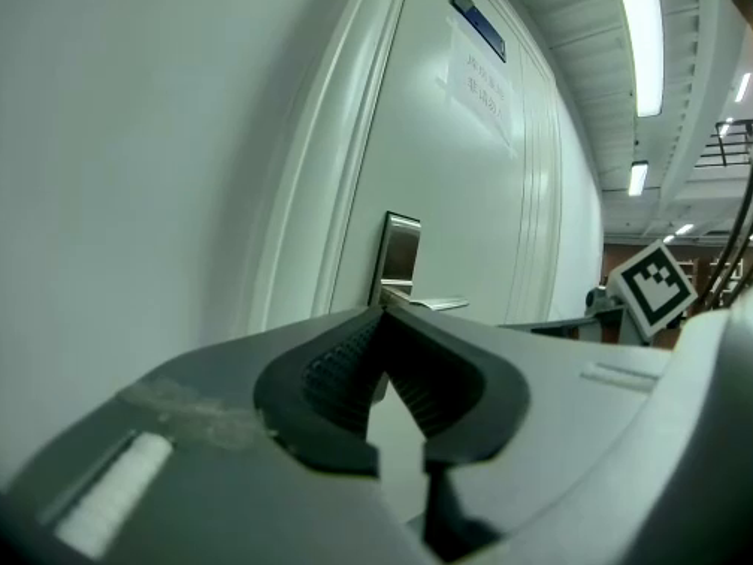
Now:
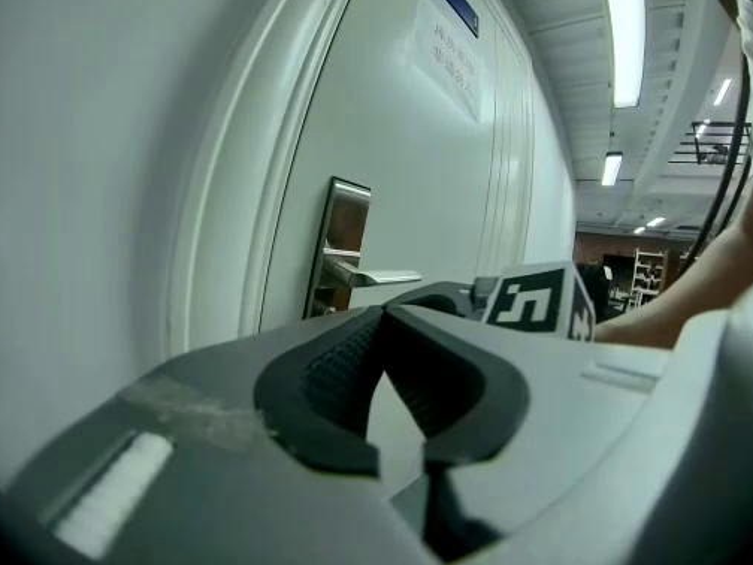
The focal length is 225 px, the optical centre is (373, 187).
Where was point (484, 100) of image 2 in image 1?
[515, 124]
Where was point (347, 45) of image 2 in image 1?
[395, 83]
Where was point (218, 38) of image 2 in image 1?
[283, 81]
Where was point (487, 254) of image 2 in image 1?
[522, 273]
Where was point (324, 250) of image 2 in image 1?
[382, 280]
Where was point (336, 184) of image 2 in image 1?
[391, 218]
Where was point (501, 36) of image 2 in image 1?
[525, 56]
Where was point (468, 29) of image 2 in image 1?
[496, 55]
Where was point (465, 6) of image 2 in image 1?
[492, 33]
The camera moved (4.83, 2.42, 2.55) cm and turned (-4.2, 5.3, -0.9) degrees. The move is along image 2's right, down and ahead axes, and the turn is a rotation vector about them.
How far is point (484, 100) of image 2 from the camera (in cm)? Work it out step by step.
Match in image 1: (515, 124)
Lens distortion: too large to triangulate
Estimated depth ~ 61.0 cm
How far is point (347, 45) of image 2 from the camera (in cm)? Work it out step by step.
Match in image 1: (395, 83)
Lens distortion: too large to triangulate
Estimated depth ~ 32.2 cm
